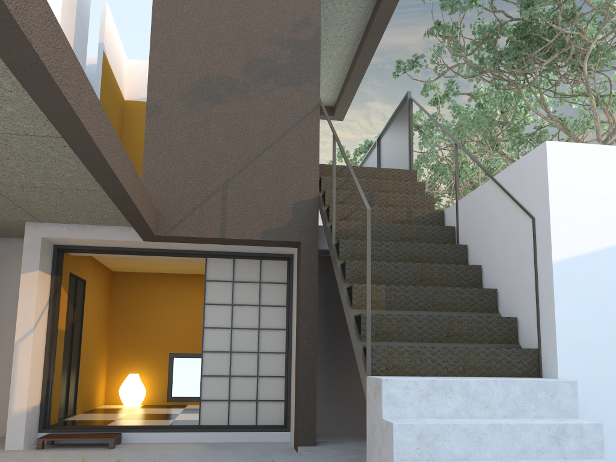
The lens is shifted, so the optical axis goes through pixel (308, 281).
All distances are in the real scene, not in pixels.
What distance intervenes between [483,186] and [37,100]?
128 inches

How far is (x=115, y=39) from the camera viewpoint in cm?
804

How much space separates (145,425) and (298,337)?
1928 millimetres

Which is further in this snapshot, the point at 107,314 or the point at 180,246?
the point at 107,314

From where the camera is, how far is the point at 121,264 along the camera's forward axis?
7.78 meters

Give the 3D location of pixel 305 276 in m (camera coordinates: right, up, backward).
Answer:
(-0.02, 0.05, -5.26)

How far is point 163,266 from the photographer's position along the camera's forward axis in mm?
7884

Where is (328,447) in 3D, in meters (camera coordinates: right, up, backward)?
(0.19, -1.57, -5.01)

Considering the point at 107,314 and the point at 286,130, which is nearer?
the point at 286,130

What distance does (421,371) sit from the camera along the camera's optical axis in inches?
129

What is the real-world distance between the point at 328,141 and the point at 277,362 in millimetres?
13805

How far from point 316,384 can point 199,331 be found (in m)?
3.78

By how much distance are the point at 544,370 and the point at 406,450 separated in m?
1.25

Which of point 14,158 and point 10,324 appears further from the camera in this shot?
point 10,324

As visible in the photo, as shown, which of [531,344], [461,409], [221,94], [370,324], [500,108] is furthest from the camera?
[500,108]

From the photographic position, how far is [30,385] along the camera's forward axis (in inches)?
202

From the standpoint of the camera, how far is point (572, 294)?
330cm

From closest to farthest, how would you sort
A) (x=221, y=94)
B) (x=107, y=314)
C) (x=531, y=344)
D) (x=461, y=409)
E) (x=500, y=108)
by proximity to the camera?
(x=461, y=409), (x=531, y=344), (x=221, y=94), (x=107, y=314), (x=500, y=108)

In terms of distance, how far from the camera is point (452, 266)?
4208mm

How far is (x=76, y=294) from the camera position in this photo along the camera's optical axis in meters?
6.50

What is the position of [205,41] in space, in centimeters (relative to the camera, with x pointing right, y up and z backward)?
(-105, 246, -546)

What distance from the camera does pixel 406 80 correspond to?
18.5 m

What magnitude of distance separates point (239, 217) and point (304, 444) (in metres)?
2.29
